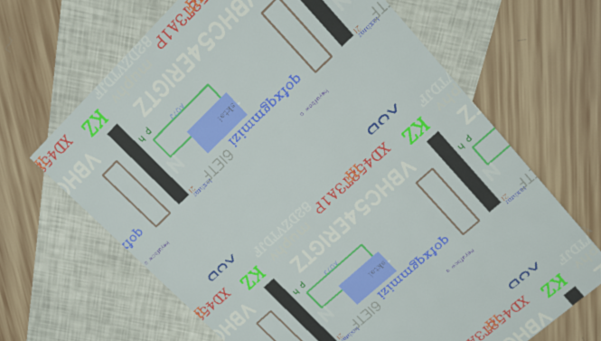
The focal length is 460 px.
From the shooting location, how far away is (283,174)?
0.27 m

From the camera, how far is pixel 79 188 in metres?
0.27

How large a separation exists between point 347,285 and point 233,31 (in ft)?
0.55

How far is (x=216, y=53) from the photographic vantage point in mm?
259

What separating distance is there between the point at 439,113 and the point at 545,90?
0.200ft

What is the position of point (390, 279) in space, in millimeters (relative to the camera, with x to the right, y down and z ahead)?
(56, 68, 286)

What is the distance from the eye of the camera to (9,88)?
10.13 inches

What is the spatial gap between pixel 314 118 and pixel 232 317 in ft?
0.44

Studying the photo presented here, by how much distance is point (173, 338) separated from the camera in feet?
0.94

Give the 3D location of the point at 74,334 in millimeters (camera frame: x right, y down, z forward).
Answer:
(-146, 105, 283)

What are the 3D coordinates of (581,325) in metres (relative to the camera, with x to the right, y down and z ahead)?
(0.178, 0.098, 0.298)

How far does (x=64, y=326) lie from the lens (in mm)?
282

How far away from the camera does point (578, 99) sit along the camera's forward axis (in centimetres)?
27.4

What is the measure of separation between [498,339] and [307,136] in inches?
7.04

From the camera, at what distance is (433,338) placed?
294mm

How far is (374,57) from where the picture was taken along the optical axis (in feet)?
0.86
